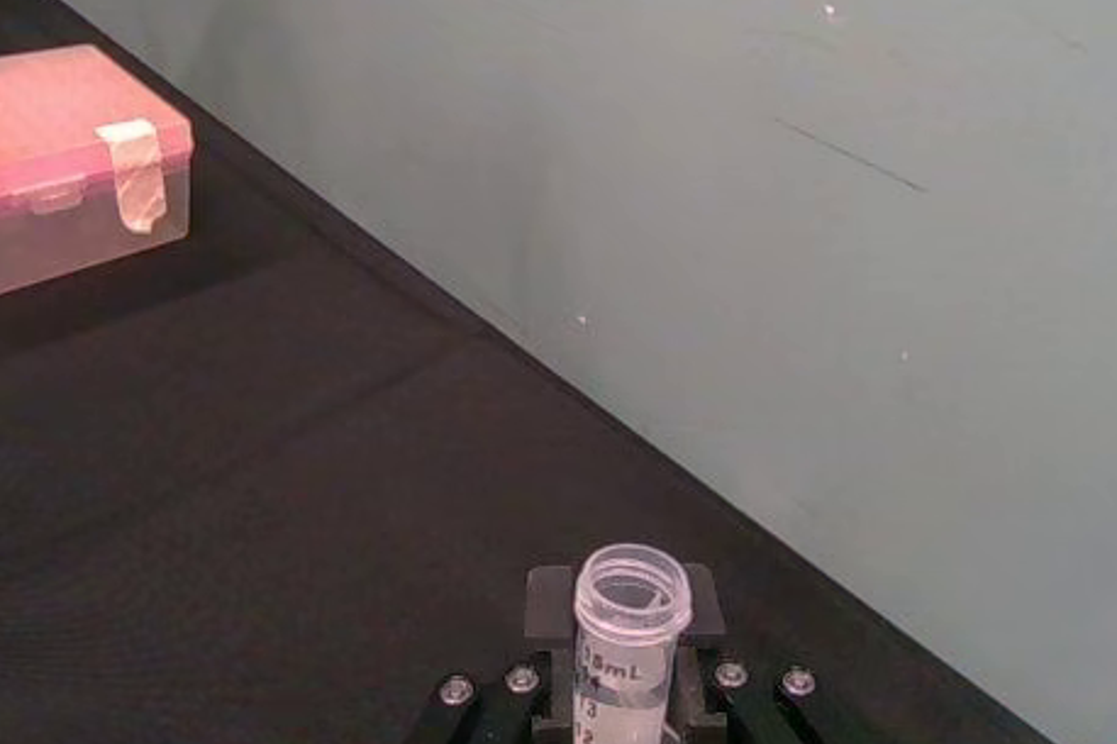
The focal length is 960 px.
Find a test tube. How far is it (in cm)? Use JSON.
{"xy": [632, 589], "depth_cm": 14.9}
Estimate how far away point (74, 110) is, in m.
0.369
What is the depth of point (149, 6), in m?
1.223
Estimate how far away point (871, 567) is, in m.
0.763
